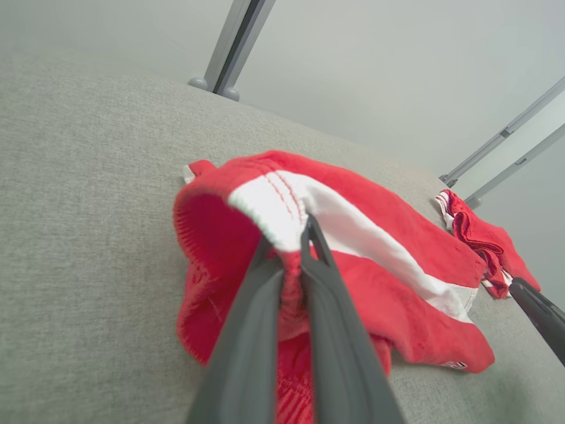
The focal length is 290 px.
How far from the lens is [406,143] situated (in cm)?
97.1

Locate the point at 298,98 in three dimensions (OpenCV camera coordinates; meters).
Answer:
(0.042, -0.286, 0.716)

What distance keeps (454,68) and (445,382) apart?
33.20 inches

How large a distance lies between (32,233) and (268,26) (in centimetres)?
57.6

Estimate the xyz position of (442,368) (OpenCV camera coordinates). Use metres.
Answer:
(0.134, 0.130, 0.234)

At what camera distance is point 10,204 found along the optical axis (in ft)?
0.51

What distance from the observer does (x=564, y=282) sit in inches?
37.15

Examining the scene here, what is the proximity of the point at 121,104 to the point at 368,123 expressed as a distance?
740mm

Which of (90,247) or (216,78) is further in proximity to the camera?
(216,78)

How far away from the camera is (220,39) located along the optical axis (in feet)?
1.83

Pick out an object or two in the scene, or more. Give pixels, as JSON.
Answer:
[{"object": "cloth", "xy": [394, 235]}]

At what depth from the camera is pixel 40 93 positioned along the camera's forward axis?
21.5cm

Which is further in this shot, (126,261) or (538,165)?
(538,165)

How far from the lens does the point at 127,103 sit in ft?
0.83

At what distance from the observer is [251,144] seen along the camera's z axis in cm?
29.8

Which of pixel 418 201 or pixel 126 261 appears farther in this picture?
pixel 418 201

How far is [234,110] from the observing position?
1.109 ft

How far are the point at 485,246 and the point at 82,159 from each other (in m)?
0.45
